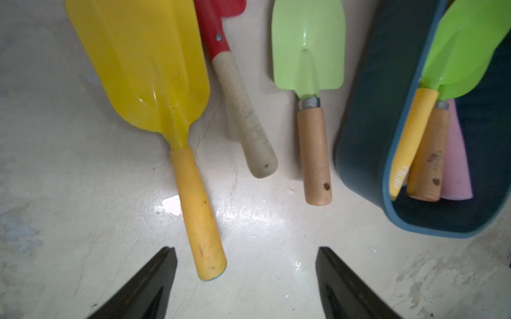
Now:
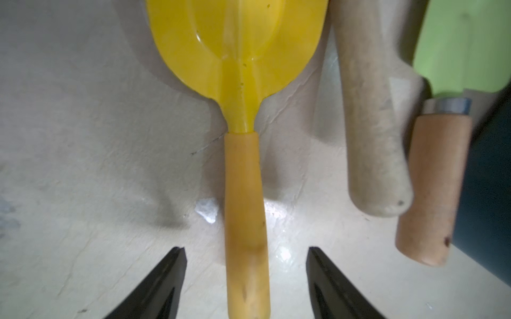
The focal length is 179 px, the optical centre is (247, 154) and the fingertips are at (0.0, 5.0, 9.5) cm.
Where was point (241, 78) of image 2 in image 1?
[172, 116]
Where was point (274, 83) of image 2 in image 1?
[194, 114]
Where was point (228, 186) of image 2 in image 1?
[178, 183]
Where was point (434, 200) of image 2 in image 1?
[312, 162]
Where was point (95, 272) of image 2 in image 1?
[100, 270]
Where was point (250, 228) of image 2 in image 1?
[195, 206]
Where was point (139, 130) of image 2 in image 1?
[115, 161]
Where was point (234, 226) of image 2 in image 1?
[185, 206]
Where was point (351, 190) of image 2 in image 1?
[247, 166]
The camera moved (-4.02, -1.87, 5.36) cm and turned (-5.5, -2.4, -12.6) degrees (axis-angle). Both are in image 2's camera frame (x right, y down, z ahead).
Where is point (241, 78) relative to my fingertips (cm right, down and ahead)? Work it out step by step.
Same point in image 1: (172, 116)
Lens distortion: small
Corrected for the turn = (172, 116) rotated by (5.5, 2.4, 12.6) degrees = (191, 83)
Parallax in x = 191 − 241 = -50 px
Pixels from centre = 191 − 247 = -56 px
Depth = (focal length × move right − pixels from centre × move ahead) ÷ parallax = (179 × (-4.02) − (-56) × 5.36) ÷ (-50) = (-719.58 − (-300.16)) ÷ (-50) = -419.42 ÷ (-50) = 8.4 cm
Right of the camera ≈ -0.2 cm
Down from the camera ≈ -3.4 cm
From the fingertips = (right, down, depth) − fingertips = (-0.2, -3.4, 8.4) − (0.0, 5.0, 9.5) = (-0.2, -8.4, -1.1) cm
Between the fingers? no
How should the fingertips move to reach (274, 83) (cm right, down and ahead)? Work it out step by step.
Same point in image 1: (194, 114)
Lens distortion: small
Corrected for the turn = (194, 114) rotated by (5.5, 2.4, 12.6) degrees = (213, 86)
Parallax in x = 213 − 274 = -61 px
Pixels from centre = 213 − 247 = -34 px
Depth = (focal length × move right − pixels from centre × move ahead) ÷ parallax = (179 × (-4.02) − (-34) × 5.36) ÷ (-61) = (-719.58 − (-182.24)) ÷ (-61) = -537.34 ÷ (-61) = 8.8 cm
Right of the camera ≈ 1.4 cm
Down from the camera ≈ -3.3 cm
From the fingertips = (right, down, depth) − fingertips = (1.4, -3.3, 8.8) − (0.0, 5.0, 9.5) = (1.4, -8.3, -0.7) cm
Between the fingers? no
